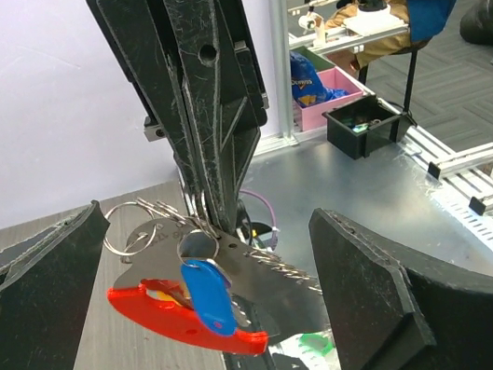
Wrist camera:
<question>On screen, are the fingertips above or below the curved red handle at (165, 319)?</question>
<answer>above</answer>
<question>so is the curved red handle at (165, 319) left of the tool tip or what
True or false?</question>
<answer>true</answer>
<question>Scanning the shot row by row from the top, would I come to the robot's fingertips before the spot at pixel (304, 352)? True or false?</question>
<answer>true</answer>
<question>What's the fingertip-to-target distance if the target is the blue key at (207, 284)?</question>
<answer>0.034 m</answer>
